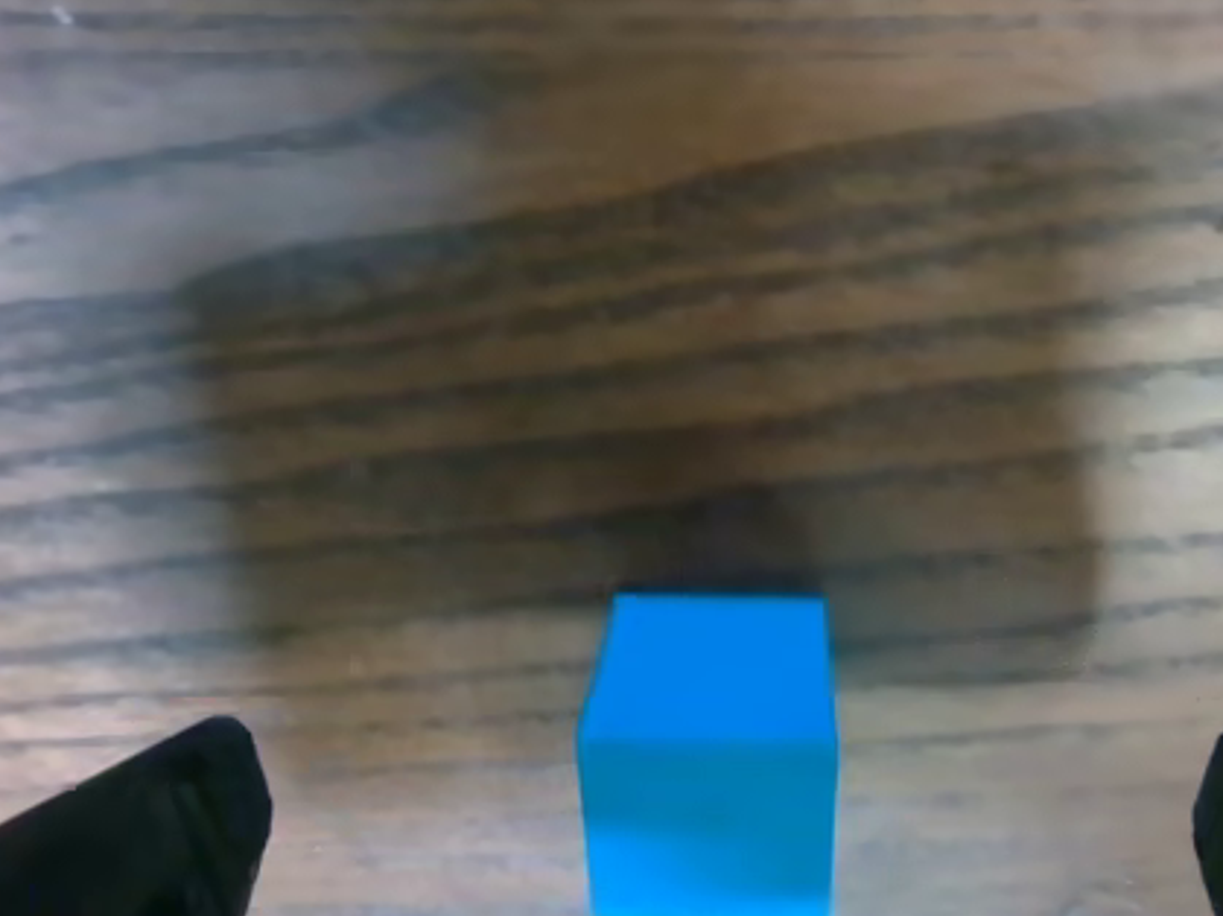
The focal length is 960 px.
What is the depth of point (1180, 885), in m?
0.131
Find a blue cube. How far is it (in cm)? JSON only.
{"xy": [707, 748], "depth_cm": 9.2}
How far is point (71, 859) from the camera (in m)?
0.073
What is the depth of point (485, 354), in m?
0.103
